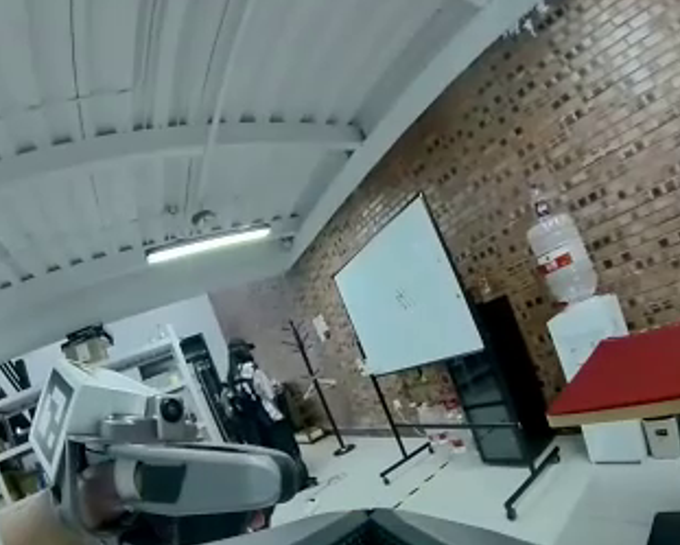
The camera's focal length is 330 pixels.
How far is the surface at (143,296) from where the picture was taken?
About 137.9 inches

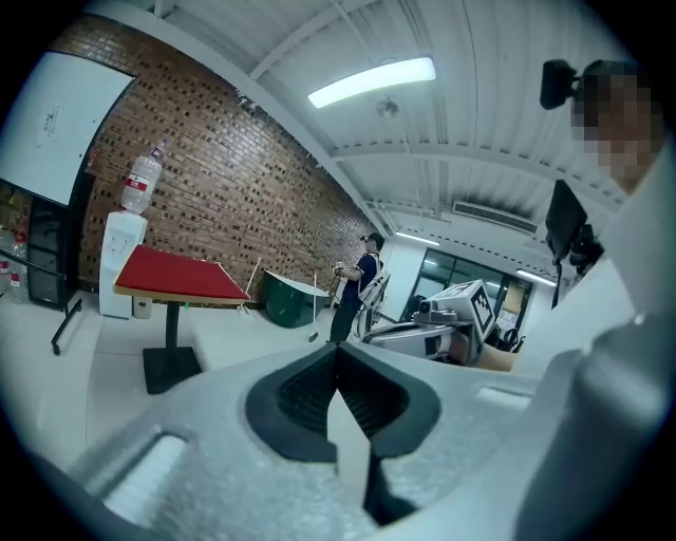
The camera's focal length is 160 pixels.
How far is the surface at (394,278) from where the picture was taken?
About 196.9 inches

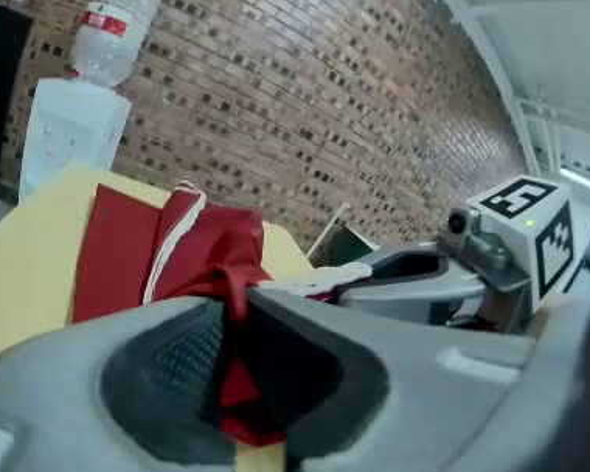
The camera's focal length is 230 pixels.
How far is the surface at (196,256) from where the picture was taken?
About 13.6 inches

